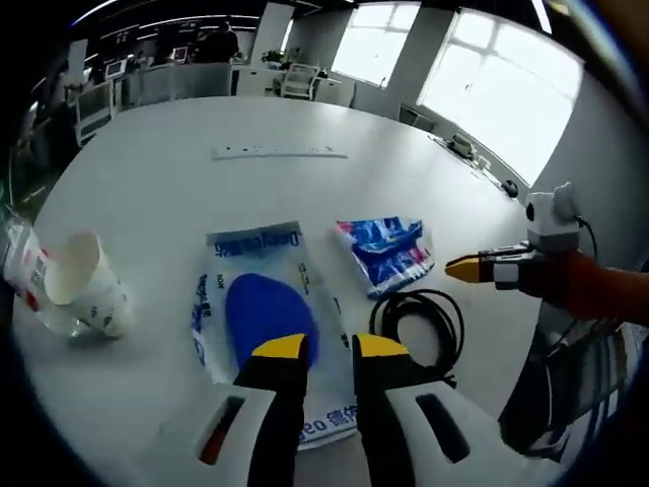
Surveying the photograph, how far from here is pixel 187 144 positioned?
332mm

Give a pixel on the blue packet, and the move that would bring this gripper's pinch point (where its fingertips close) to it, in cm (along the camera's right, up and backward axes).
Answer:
(387, 251), offset (7.1, 4.0, -12.6)

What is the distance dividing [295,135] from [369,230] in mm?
337

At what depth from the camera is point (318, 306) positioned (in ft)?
0.622

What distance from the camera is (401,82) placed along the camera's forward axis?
232.8cm

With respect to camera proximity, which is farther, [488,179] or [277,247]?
[488,179]

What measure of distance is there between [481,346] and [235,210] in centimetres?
37.5

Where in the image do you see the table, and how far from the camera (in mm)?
(183,203), 232 mm

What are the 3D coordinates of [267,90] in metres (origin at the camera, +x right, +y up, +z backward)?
(-0.933, 2.212, -2.473)

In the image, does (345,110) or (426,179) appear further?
(345,110)

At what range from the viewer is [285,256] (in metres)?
0.212

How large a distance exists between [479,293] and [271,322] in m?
0.316

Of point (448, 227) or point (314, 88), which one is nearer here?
point (448, 227)

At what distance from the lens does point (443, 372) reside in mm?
167

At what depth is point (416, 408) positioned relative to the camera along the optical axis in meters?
0.045

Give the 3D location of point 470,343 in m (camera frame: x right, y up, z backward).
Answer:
(0.181, -0.132, -0.213)

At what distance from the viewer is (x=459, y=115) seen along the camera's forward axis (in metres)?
1.844

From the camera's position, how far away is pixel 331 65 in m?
3.277

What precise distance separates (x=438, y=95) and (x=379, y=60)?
1.359 meters
